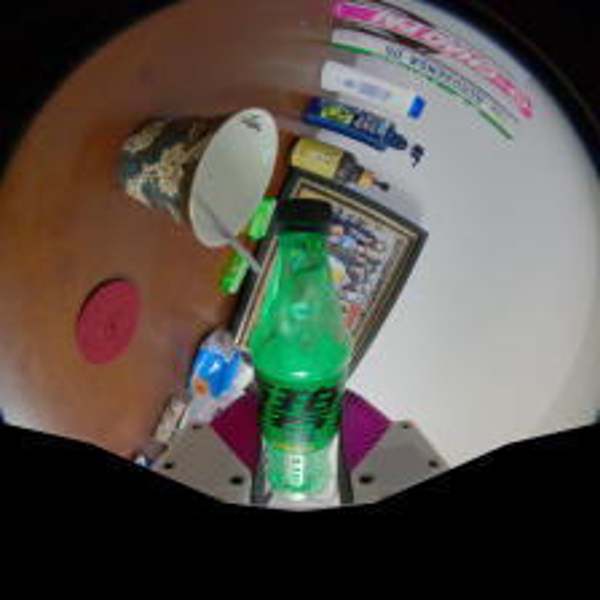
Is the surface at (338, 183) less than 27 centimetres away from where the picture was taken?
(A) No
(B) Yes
A
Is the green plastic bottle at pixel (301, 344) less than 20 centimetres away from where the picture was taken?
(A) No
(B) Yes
B
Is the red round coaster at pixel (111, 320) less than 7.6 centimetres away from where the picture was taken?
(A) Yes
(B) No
B
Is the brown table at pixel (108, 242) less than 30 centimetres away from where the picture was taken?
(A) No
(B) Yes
B
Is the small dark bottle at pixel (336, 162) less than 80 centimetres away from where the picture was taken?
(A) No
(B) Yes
B
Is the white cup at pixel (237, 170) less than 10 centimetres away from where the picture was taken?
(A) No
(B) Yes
A
